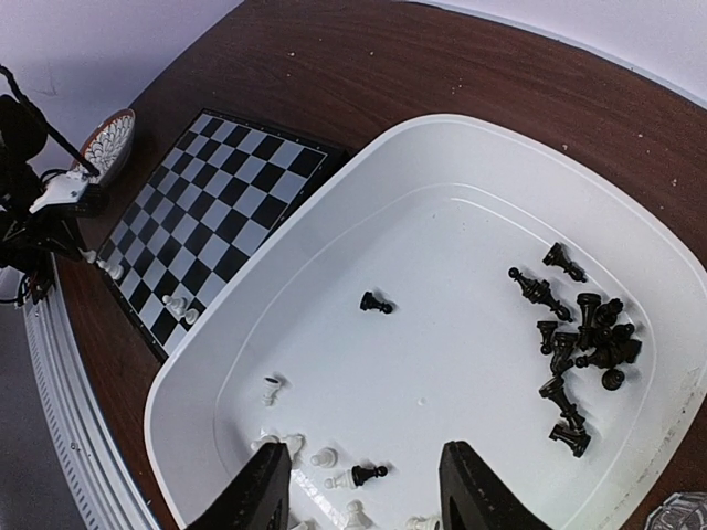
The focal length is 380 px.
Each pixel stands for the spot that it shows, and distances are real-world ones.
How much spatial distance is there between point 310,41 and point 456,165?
0.372 metres

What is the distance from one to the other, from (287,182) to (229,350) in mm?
176

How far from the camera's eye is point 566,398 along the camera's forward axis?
0.215 meters

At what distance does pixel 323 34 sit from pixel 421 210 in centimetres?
37.2

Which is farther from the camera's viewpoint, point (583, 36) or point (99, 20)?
point (99, 20)

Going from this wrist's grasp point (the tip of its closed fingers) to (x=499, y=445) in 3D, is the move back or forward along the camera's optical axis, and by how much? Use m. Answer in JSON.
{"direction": "forward", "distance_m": 0.133}

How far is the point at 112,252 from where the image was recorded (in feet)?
1.412

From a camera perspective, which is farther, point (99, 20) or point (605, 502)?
point (99, 20)

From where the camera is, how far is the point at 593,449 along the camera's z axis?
0.642 ft

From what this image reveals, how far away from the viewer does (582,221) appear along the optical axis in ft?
0.752

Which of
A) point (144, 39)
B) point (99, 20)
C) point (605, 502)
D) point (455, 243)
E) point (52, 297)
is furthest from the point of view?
point (144, 39)

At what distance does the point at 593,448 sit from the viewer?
0.196m

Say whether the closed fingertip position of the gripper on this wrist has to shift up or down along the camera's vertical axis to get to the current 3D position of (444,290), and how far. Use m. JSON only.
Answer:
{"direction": "up", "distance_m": 0.032}

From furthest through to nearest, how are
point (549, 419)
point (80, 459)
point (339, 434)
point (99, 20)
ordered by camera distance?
1. point (99, 20)
2. point (80, 459)
3. point (339, 434)
4. point (549, 419)

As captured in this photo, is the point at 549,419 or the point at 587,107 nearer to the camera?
the point at 549,419

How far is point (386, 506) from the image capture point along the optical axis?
0.756 ft

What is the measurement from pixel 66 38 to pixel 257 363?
2.540 ft

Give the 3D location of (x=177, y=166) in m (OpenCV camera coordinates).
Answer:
(-0.242, -0.128, 0.449)

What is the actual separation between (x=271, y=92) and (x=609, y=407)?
20.50 inches

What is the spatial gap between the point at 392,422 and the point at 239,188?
28.2cm

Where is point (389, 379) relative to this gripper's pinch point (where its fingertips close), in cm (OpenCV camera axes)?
(2.1, 3.3, 17.8)

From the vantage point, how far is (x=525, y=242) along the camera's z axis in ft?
0.907

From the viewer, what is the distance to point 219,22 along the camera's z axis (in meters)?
0.680

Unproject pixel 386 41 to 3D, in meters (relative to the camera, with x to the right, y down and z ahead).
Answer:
(0.036, -0.297, 0.445)

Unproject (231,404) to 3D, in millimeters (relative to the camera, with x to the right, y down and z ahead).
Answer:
(-110, 122, 294)

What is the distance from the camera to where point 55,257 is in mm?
525

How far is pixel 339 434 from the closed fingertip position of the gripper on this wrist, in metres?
0.188
